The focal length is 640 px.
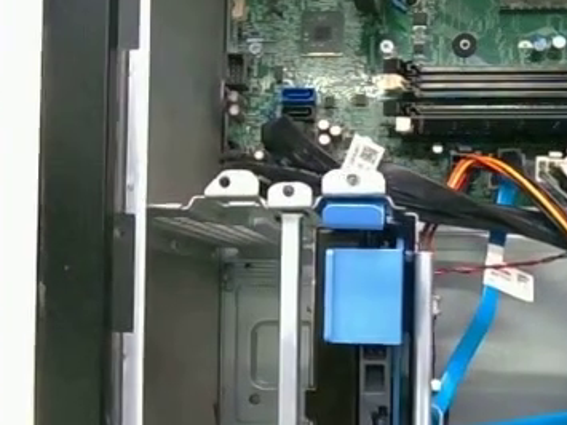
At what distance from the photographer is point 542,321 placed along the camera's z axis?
31.0cm

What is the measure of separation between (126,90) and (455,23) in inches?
7.84

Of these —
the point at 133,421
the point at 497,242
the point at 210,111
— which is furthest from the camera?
the point at 210,111

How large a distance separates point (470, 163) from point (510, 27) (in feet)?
0.27

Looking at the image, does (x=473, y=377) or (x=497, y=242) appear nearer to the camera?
(x=497, y=242)

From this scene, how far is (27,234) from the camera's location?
0.37 m

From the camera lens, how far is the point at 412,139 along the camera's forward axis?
31.4 cm

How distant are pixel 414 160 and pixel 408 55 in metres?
0.05

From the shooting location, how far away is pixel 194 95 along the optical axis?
274 millimetres

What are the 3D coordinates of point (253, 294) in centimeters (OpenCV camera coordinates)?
(-1.6, 4.4, 33.6)

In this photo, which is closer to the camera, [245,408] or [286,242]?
[286,242]

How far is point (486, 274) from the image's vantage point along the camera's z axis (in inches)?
10.01

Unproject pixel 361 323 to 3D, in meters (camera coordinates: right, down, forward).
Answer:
(0.021, 0.030, 0.171)

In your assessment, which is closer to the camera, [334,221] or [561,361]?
[334,221]

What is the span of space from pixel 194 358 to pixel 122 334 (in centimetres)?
11.9

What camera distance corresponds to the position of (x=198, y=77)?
28.4 centimetres

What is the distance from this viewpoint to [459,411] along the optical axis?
12.26 inches

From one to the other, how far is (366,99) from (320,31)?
0.141 feet

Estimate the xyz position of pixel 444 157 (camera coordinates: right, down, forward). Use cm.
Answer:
(7.9, -2.7, 30.9)

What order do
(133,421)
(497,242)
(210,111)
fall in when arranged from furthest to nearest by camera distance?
(210,111)
(497,242)
(133,421)

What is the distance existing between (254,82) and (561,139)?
154 mm

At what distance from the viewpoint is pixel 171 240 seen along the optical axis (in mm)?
261

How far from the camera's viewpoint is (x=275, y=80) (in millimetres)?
333
